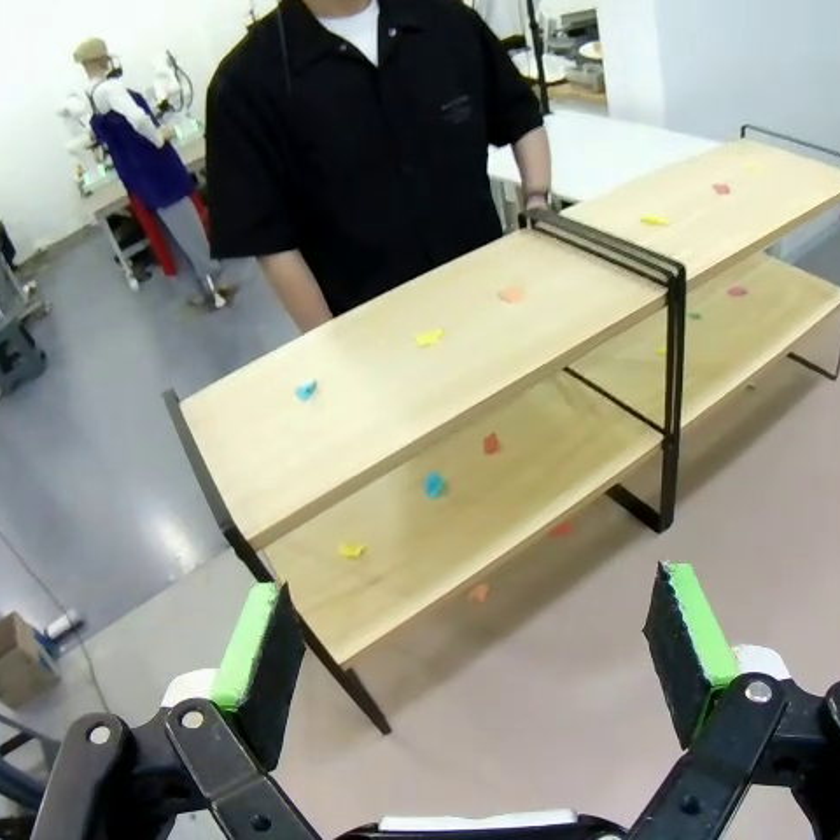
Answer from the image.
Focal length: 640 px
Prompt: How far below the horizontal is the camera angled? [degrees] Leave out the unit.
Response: 41

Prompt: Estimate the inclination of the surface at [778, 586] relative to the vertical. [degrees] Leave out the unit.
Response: 90

